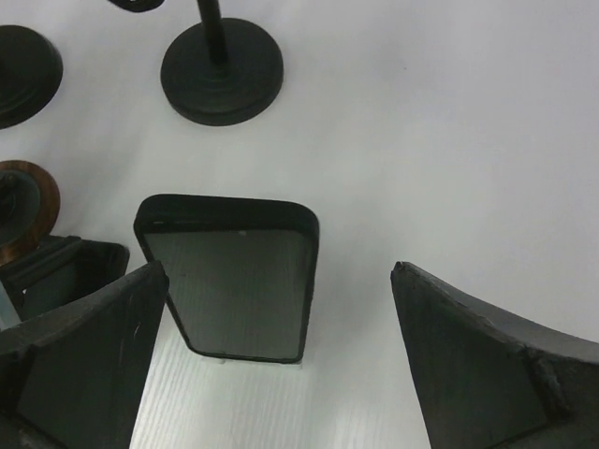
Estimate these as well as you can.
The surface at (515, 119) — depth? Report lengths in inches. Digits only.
13.8
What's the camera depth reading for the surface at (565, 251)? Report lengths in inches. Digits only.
12.3
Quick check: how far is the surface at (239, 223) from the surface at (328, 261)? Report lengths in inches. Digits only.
6.4
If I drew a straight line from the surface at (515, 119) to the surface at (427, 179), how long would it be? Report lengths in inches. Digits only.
3.9
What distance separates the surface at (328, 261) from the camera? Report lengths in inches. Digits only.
12.2
